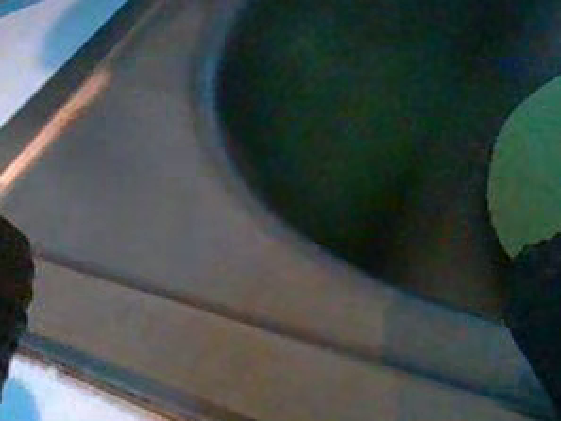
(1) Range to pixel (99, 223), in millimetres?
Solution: 156 millimetres
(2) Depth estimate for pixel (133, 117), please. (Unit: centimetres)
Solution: 18.2 centimetres
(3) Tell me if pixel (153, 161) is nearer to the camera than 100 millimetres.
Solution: no
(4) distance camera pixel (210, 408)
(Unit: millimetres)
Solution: 118 millimetres
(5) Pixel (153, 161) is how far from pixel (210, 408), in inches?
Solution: 2.6 inches
